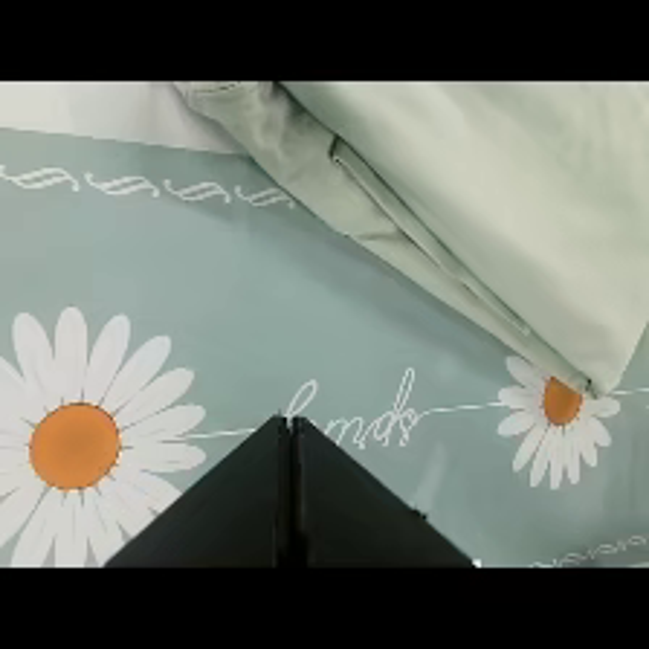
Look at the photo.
Question: What's the camera depth reading for pixel (30, 491) in meters? No need to be exact. Leave out the unit.
Answer: 0.29

Question: What's the camera depth reading for pixel (615, 357) in meters? No need to be exact. Leave out the unit.
Answer: 0.46

Question: What's the camera depth reading for pixel (268, 253) in meters? No need to be exact. Leave out the unit.
Answer: 0.34

